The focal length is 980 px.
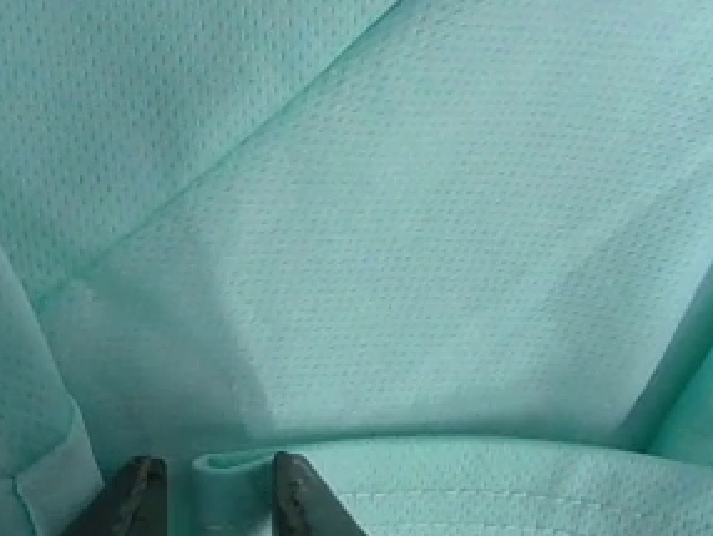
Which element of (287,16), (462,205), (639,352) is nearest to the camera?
(287,16)

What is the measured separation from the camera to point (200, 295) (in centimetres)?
13.6

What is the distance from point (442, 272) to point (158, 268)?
4.5 centimetres

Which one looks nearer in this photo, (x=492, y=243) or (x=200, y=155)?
(x=200, y=155)

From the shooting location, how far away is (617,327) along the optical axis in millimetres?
170

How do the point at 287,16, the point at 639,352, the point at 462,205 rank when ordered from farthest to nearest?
the point at 639,352
the point at 462,205
the point at 287,16

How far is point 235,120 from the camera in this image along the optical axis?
0.131 m

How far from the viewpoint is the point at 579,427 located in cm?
17.5

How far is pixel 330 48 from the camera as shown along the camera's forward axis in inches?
5.25

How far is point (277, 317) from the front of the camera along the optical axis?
14.3cm

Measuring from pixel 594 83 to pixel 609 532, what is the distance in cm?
7.6

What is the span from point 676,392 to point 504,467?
0.038m

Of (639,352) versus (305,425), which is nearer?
(305,425)

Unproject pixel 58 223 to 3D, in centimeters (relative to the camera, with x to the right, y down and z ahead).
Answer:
(-4.0, -0.6, 12.7)

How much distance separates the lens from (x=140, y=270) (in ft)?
0.434

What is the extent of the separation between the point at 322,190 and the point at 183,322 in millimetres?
27

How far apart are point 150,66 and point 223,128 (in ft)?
0.042

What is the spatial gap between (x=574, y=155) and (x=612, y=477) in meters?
0.055

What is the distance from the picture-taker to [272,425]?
149 millimetres

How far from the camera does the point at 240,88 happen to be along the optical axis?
0.426ft

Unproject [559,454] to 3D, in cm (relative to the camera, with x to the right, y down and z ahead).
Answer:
(3.4, 3.2, 16.9)

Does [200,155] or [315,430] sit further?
[315,430]

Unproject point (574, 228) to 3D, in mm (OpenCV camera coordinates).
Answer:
(34, -6, 161)
